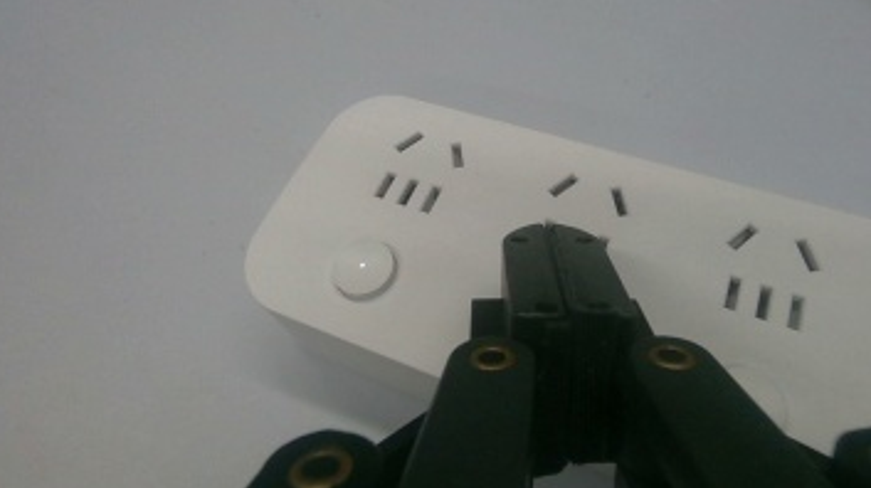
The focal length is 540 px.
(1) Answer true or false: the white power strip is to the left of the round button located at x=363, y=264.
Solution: False
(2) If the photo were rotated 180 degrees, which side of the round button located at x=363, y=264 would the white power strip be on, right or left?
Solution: Left
